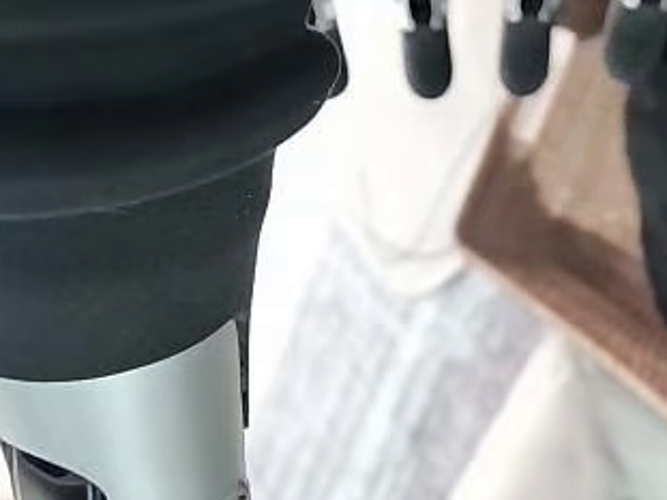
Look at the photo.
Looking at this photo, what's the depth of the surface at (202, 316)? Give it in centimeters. 6.5 cm.
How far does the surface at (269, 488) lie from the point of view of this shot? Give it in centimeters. 124.4 cm.
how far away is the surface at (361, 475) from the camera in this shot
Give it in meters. 0.999 m.
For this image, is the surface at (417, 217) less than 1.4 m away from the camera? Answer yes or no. Yes.
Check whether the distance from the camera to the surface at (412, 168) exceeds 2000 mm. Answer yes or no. No.
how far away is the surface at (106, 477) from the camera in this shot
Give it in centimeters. 6.6 cm.
